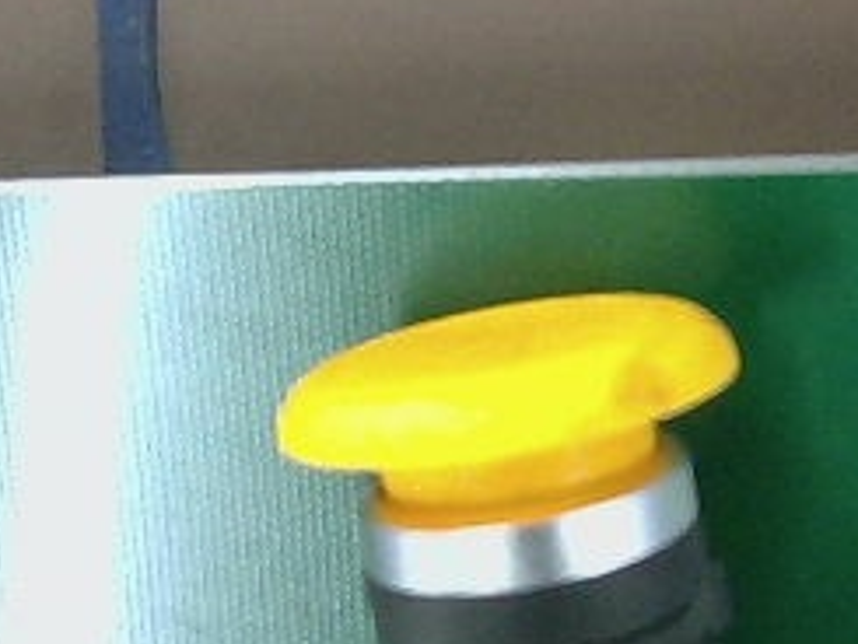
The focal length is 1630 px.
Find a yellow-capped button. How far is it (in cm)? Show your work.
Position in the image: (513, 411)
Endpoints: (300, 457), (738, 364)
Span in the image = √((738 − 300)² + (457 − 364)²) = 448 px
Physical span ≈ 4.0 cm
Distance from the camera = focal length × physical span / span in the image = 1630 × 4.0 / 448 = 14.6 cm
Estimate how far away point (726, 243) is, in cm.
15.8
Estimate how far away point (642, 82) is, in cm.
22.5
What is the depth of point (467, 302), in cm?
16.1
